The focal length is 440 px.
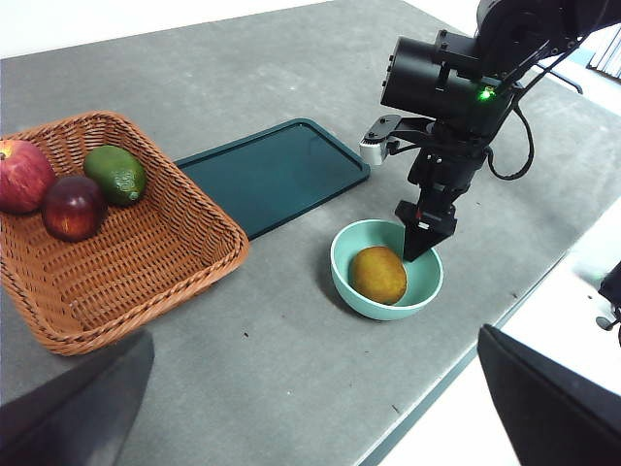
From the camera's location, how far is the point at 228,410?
0.384m

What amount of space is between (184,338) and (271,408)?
0.349 ft

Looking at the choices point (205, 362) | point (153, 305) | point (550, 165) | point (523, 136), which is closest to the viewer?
point (153, 305)

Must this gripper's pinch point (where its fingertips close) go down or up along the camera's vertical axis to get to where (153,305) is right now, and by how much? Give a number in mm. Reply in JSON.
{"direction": "down", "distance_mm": 31}

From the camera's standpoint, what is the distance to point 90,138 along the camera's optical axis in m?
0.539

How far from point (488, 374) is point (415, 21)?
1124 millimetres

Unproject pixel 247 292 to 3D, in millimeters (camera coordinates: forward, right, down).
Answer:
(469, -75, 63)

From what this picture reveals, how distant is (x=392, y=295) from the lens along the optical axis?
1.495 feet

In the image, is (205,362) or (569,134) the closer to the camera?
(205,362)

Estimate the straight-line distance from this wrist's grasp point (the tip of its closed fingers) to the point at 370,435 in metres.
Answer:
0.308

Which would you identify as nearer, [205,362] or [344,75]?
[205,362]

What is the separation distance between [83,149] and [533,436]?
0.571 meters

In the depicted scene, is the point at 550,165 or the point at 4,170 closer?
the point at 4,170

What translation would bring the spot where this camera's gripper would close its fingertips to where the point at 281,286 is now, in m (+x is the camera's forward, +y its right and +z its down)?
(0.359, -0.040, 0.029)

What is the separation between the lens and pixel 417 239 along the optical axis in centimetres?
48.0

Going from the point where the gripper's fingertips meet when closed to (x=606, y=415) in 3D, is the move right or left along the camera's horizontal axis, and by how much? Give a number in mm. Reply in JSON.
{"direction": "right", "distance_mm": 49}

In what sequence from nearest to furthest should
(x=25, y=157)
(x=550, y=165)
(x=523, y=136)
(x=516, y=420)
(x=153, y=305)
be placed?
(x=516, y=420) → (x=153, y=305) → (x=25, y=157) → (x=550, y=165) → (x=523, y=136)

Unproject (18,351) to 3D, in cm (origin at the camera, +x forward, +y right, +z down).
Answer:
(38.7, -26.2, 10.4)

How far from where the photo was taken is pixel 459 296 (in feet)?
1.687

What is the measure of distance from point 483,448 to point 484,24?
14.28 inches

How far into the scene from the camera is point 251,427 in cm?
37.7

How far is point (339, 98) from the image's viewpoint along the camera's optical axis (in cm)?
77.3

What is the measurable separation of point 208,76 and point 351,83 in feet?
0.845

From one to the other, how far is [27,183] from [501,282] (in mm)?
535

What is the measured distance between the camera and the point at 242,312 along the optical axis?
0.452m

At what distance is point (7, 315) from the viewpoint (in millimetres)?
409

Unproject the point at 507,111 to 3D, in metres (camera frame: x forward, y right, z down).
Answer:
(0.397, 0.170, -0.110)
